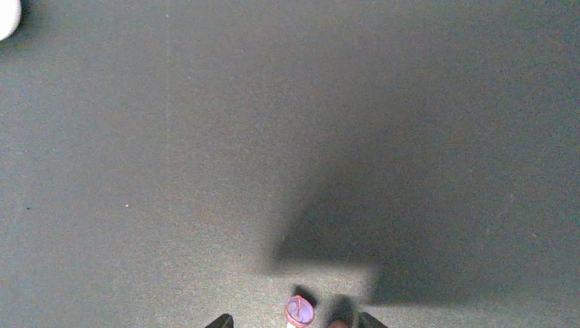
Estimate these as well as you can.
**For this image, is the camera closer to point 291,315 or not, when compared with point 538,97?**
No.

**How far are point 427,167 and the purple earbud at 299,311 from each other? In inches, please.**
Just about 3.1 inches.

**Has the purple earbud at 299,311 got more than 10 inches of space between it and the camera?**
No.

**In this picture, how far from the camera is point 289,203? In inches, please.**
Around 5.0 inches.

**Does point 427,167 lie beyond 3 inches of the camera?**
Yes.

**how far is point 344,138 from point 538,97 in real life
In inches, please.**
Just about 2.7 inches.

